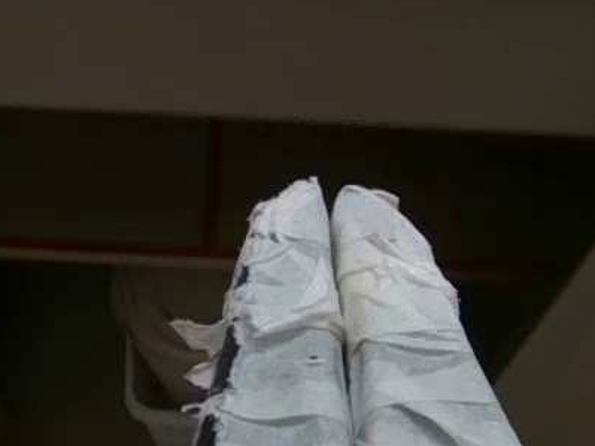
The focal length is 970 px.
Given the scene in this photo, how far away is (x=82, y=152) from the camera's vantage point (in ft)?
2.394

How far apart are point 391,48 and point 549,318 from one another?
226 mm

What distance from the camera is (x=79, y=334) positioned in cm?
105.3

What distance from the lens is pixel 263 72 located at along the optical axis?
0.343m

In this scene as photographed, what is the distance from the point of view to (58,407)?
1038 mm

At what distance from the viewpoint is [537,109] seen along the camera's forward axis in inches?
14.51

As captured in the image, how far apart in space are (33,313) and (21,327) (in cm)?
2.0

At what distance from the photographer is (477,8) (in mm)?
312

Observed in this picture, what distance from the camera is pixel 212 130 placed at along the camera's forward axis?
0.755 meters

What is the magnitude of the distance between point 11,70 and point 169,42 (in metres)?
0.065

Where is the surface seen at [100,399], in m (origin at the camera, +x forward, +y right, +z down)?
(1.044, -0.218, 0.194)

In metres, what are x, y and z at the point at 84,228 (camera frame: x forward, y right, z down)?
(0.700, -0.157, 0.005)

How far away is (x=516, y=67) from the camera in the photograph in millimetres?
342

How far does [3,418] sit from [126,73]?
0.758 m

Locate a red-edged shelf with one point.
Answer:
(67, 248)
